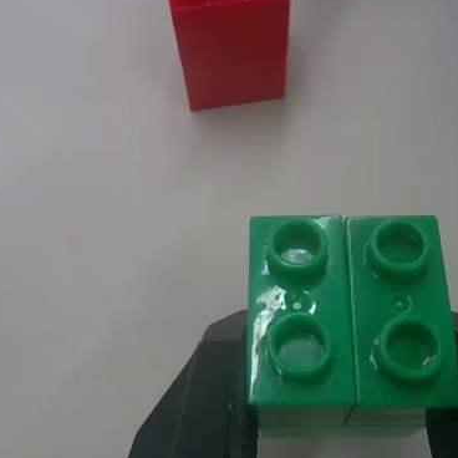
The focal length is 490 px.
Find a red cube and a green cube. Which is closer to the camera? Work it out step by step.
Red cube: at (233, 29), depth ≈ 13.2 cm
Green cube: at (301, 369), depth ≈ 7.2 cm
Depths: 7.2 < 13.2
Answer: green cube
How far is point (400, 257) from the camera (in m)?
0.082
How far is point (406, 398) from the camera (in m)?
0.072
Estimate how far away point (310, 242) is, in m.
0.084
